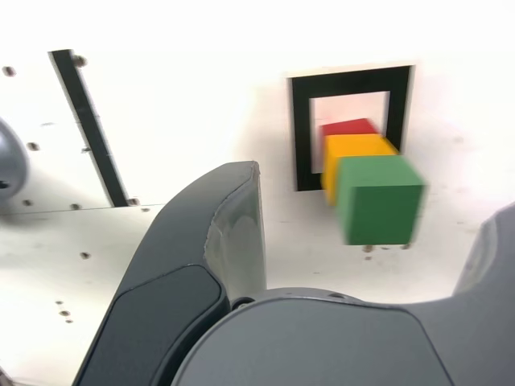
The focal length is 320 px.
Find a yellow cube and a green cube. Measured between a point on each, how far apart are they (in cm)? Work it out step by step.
Yellow cube: at (346, 145), depth: about 21.7 cm
Green cube: at (380, 188), depth: about 16.6 cm
Gap in the image plane: about 3.1 cm
Depth gap = 21.7 - 16.6 = 5.1 cm
Total distance = sqrt(gap in the image plane^2 + depth gap^2) = sqrt(3.1^2 + 5.1^2) = 6.0 cm
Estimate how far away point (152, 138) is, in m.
0.285
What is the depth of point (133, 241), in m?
0.346
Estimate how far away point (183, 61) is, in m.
0.250
